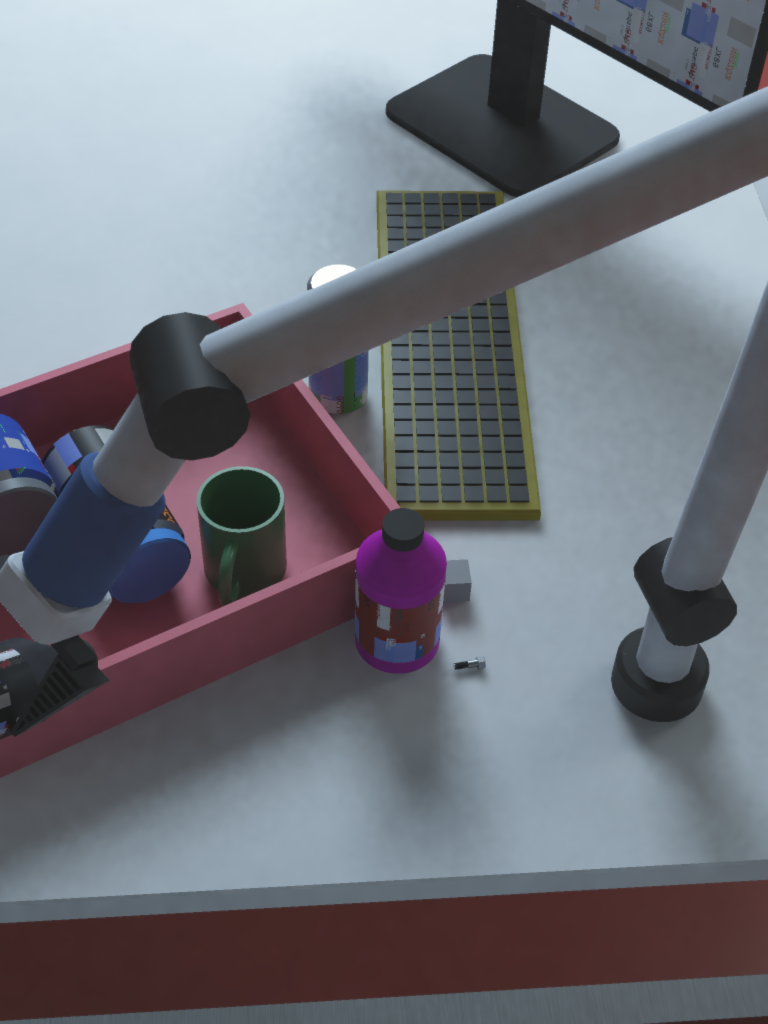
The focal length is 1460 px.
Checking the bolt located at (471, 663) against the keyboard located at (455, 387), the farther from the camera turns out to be the keyboard.
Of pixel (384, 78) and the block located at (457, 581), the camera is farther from pixel (384, 78).
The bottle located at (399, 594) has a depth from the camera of 1.1 m.
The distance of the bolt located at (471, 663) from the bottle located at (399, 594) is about 0.1 m.
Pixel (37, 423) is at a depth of 1.2 m.
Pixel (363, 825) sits 1.0 m from the camera.
